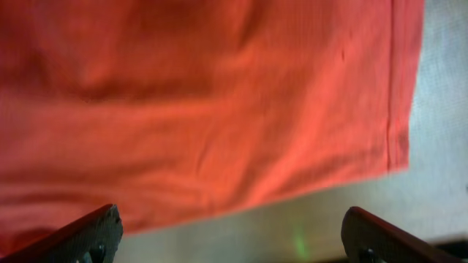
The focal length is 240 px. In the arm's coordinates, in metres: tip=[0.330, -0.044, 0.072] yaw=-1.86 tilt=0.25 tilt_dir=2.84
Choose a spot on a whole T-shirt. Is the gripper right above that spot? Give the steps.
Whole T-shirt: at (194, 109)
Going straight down, the gripper lands at: (233, 107)
Offset right in the picture ≈ -0.026 m
Offset up in the picture ≈ -0.003 m
Picture right, in the arm's axes = (cos(yaw), sin(yaw)) = (cos(-1.86), sin(-1.86)) = (-0.285, -0.958)
Picture up, in the arm's axes = (-sin(yaw), cos(yaw)) = (0.958, -0.285)
Move = offset right * picture right + offset up * picture up = -0.026 * (-0.285, -0.958) + (-0.003) * (0.958, -0.285) = (0.005, 0.026) m
Target = tip + move = (0.330, -0.044) + (0.005, 0.026) = (0.335, -0.018) m
Distance to move = sqrt(0.005^2 + 0.026^2) = 0.026 m
Lined up (within 0.02 m)? 0.026 >= 0.02, so no
